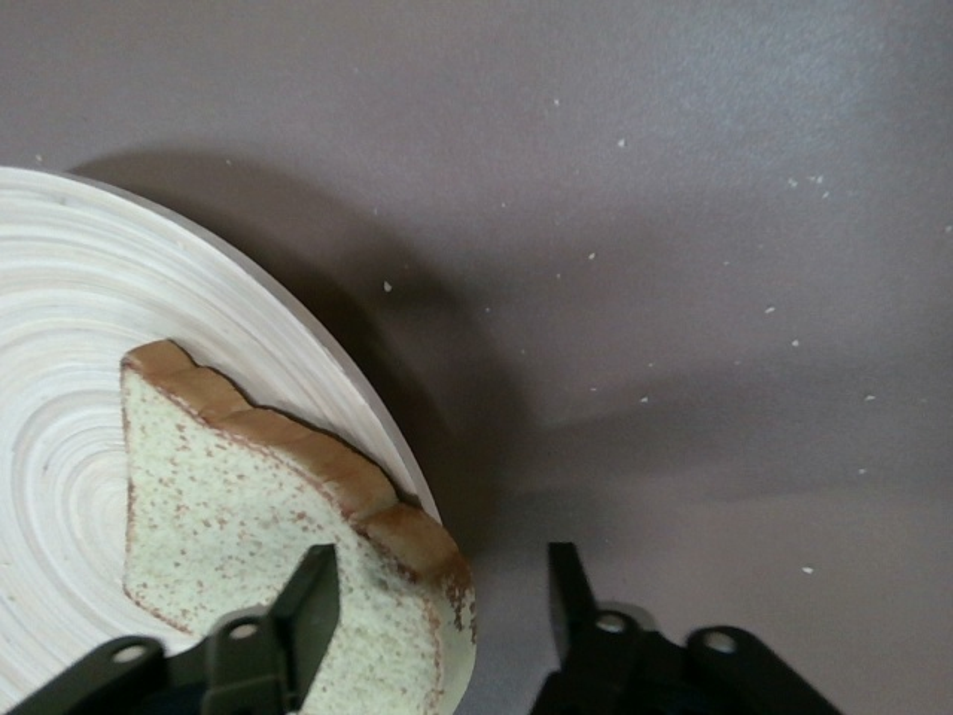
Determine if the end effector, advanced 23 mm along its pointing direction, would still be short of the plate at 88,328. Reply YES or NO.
YES.
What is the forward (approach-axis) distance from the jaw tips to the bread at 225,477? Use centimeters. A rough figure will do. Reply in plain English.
The forward distance from the fingertips along the tool axis to the bread at 225,477 is 2 cm.
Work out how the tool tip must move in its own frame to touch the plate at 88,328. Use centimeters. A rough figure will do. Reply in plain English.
The fingertips will meet the plate at 88,328 after a gripper-frame move of 13 cm left, 7 cm up and 5 cm forward.
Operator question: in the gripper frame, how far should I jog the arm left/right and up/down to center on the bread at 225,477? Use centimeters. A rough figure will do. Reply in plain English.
In the tool frame, pointing the fingers straight at the bread at 225,477 calls for a shift of 7 cm left and 2 cm up.
